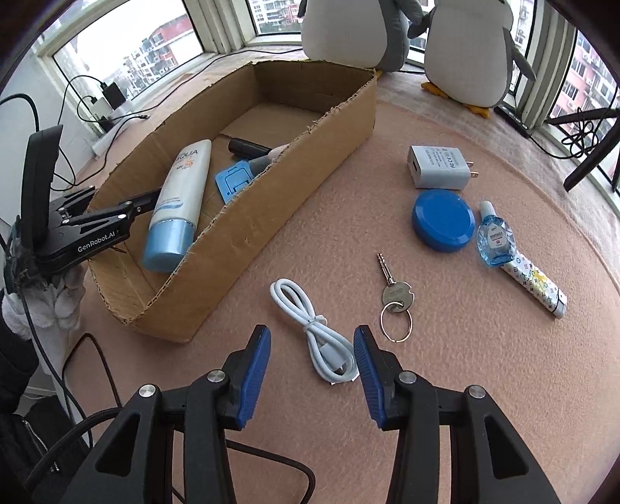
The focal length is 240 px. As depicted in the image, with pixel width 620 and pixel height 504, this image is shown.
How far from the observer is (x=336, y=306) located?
0.490ft

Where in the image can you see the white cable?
(314, 330)

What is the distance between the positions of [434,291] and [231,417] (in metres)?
0.138

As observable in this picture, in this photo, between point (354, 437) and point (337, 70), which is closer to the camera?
point (354, 437)

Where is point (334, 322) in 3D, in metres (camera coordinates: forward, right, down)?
(0.146, 0.014, 0.033)

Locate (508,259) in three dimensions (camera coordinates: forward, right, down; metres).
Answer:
(0.125, 0.137, -0.006)

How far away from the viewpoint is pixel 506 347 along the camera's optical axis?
0.119 m

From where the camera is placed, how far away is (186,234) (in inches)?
5.98

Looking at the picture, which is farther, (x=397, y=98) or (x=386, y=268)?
(x=397, y=98)

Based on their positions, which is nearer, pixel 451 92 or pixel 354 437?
pixel 354 437

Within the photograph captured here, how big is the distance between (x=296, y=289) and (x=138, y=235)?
0.177m

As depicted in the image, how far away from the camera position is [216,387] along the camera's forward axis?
6.9 centimetres

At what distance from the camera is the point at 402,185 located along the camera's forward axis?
0.176 m

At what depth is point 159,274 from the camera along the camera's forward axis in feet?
0.566

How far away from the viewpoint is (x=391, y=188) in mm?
177

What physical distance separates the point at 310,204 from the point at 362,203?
4.0cm

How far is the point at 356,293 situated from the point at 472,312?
0.083 metres

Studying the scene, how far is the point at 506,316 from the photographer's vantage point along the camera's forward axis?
127 millimetres
